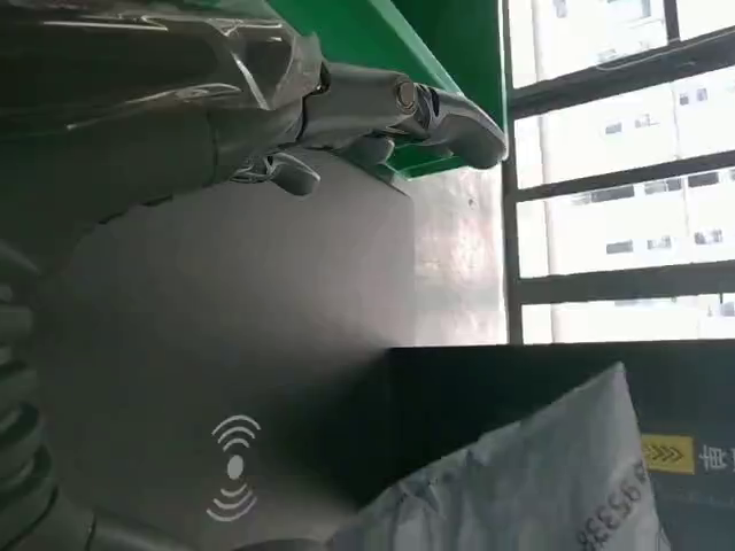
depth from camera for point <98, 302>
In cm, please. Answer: 18.0 centimetres from the camera.
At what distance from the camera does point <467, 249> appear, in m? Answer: About 0.579 metres from the camera.
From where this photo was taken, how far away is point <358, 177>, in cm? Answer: Approximately 35.3 centimetres.
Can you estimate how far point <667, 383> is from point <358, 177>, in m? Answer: About 0.232 metres.
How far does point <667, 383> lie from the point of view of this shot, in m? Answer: It's 0.260 metres away.
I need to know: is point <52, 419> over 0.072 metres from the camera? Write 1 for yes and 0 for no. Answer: 1
